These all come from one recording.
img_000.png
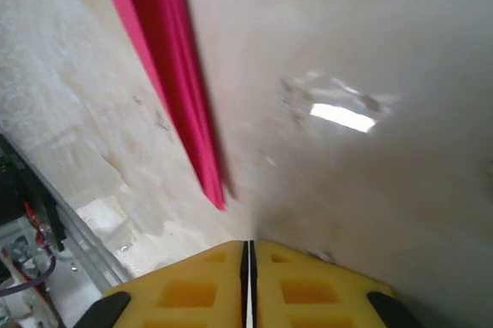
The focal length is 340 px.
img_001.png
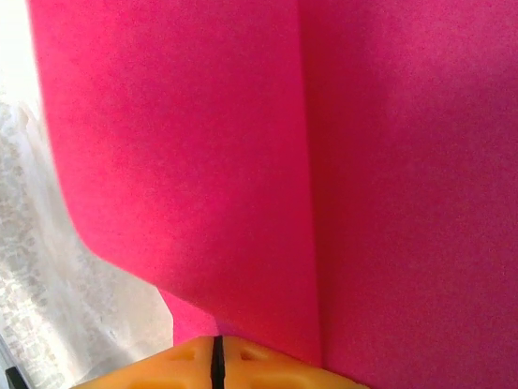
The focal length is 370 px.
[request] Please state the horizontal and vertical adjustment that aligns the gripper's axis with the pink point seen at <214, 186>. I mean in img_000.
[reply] 0.010 metres to the left and 0.017 metres up, then it's aligned.
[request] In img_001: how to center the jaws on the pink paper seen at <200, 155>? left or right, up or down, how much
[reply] Slide 0.005 metres to the left and 0.049 metres up.
